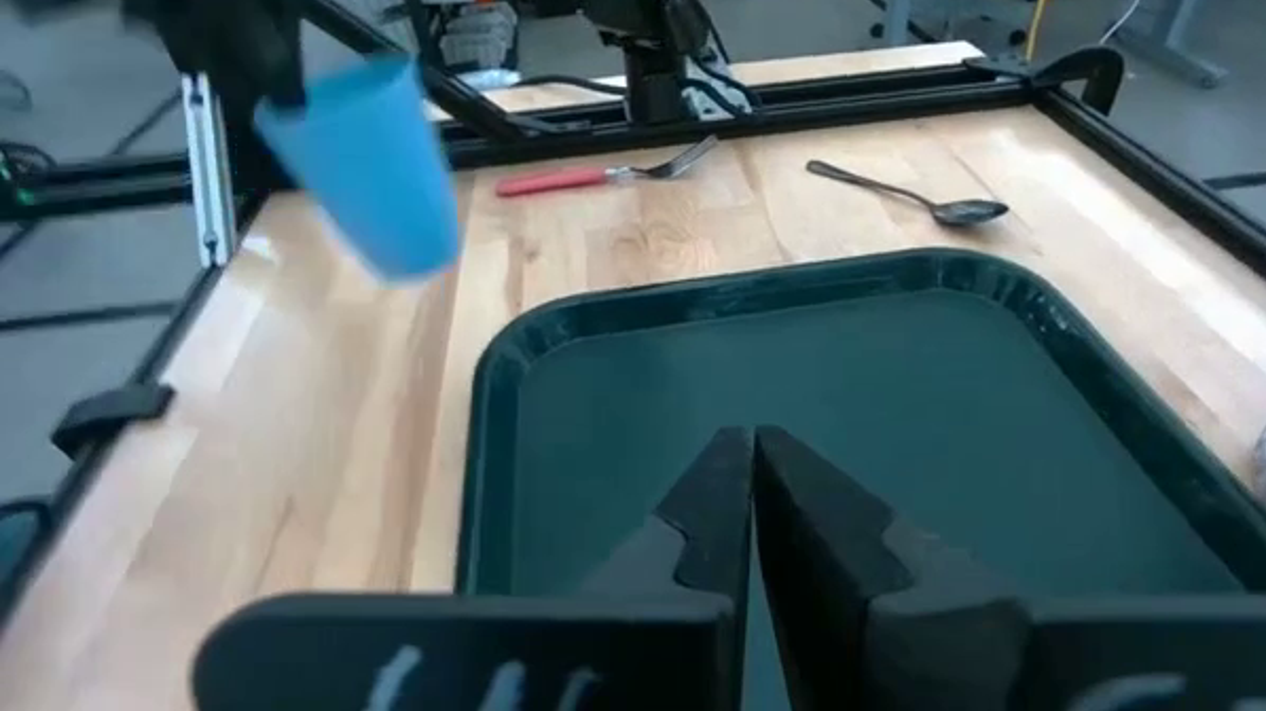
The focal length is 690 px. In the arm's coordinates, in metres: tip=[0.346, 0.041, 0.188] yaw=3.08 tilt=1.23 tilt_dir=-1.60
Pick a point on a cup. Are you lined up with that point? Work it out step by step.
Cup: at (380, 140)
Spot straight below the gripper: below the image
Offset right in the image ~ -0.160 m
Offset up in the image ~ 0.238 m
Image right, in the arm's axes = (cos(yaw), sin(yaw)) = (cos(3.08), sin(3.08)) = (-0.998, 0.062)
Image up, in the arm's axes = (-sin(yaw), cos(yaw)) = (-0.062, -0.998)
Move = offset right * image right + offset up * image up = -0.160 * (-0.998, 0.062) + 0.238 * (-0.062, -0.998) = (0.145, -0.247) m
Goal = tip + move = (0.346, 0.041) + (0.145, -0.247) = (0.491, -0.206) m
Distance to move = sqrt(0.145**2 + (-0.247)**2) = 0.286 m
Lined up (within 0.02 m)? 0.286 >= 0.02, so no
